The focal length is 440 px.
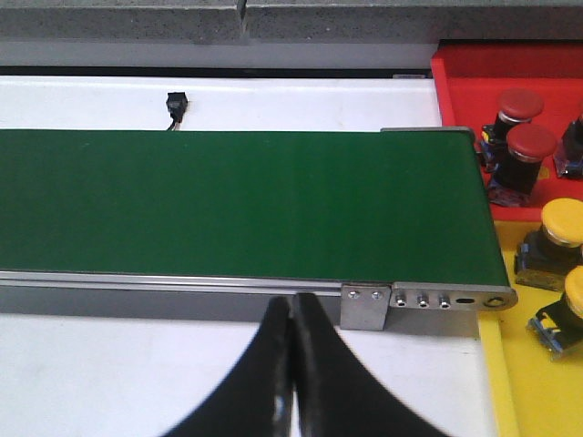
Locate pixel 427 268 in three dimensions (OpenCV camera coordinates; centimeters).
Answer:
(8.9, 4.0, 30.0)

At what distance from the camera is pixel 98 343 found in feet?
1.17

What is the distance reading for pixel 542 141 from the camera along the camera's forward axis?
1.166 ft

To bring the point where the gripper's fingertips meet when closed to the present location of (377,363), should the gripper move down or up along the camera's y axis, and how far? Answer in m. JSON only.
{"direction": "down", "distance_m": 0.083}

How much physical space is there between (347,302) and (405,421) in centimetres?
25.6

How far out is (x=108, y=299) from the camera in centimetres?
33.7

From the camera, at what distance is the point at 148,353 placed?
1.146 feet

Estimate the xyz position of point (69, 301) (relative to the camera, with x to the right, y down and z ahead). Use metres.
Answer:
(-0.174, 0.072, 0.348)

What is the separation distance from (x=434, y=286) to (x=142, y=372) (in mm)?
225

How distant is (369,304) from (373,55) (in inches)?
12.87

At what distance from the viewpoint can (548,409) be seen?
303 mm

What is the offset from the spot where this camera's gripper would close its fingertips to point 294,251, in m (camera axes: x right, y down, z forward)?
(-0.001, -0.002, 0.198)

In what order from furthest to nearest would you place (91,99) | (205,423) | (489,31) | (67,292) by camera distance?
(91,99) > (489,31) > (67,292) > (205,423)

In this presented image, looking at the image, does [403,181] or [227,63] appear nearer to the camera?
[403,181]

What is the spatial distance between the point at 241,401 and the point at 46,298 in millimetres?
331

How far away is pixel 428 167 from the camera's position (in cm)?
35.7

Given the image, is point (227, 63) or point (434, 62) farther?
point (227, 63)

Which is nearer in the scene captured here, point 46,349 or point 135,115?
point 46,349

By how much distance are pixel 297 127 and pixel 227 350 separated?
0.26 meters

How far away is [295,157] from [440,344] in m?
0.18

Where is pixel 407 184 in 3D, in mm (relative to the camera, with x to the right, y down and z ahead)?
(88, -19, 347)

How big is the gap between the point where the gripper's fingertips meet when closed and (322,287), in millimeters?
188

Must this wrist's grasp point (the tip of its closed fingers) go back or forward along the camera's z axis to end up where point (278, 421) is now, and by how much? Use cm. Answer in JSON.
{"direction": "back", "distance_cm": 5.4}

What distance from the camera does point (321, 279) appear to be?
0.990 ft

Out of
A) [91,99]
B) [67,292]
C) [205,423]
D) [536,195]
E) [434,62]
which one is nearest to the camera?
[205,423]

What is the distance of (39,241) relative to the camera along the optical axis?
1.090ft

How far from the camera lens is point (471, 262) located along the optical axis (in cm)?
30.1
